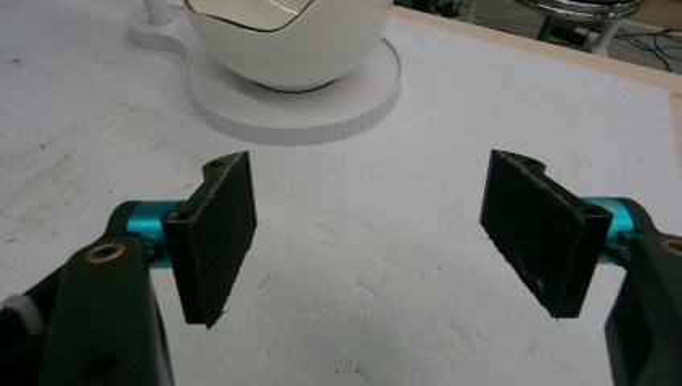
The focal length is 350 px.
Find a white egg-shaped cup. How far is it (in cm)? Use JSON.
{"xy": [291, 44], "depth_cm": 19.6}
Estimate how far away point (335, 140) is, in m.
0.232
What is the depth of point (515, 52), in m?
0.316
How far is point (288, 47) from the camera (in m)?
0.198
